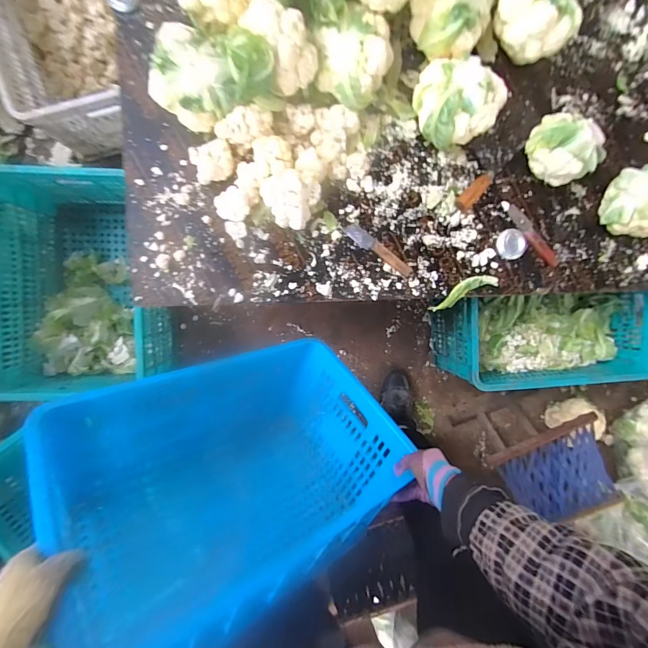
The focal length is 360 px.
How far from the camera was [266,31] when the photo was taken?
60.5cm

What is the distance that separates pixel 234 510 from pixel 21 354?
679mm

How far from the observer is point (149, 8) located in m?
0.72

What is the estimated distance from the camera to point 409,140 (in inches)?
31.20

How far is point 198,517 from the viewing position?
0.77 m

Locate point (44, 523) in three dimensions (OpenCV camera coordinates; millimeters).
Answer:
(-330, 236, 427)

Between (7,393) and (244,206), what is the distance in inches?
29.44

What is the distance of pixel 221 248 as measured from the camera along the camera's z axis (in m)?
0.76

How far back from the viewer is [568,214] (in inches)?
33.73

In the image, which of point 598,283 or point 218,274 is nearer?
point 218,274

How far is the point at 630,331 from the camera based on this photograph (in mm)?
1094

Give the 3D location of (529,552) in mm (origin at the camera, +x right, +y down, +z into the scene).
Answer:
(232, 258, 407)

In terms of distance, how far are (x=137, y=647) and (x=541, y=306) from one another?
125.0cm

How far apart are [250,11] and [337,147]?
25.7cm

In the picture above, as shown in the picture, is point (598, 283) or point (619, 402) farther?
point (619, 402)

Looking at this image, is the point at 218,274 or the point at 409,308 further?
the point at 409,308

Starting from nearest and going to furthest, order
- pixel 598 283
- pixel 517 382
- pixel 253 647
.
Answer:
pixel 253 647 < pixel 598 283 < pixel 517 382

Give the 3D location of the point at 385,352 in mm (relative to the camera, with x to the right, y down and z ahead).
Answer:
(200, 93, 1177)

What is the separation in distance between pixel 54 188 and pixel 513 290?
3.819 ft

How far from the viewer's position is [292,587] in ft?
2.55

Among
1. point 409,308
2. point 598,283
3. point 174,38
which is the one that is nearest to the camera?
point 174,38

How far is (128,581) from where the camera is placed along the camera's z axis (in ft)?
2.18

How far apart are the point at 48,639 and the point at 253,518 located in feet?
1.22
